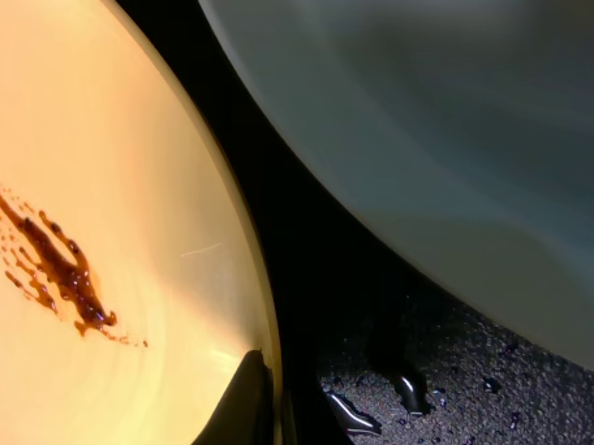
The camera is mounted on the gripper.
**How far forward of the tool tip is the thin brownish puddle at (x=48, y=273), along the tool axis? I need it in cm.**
2 cm more.

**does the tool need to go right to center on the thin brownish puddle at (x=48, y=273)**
No

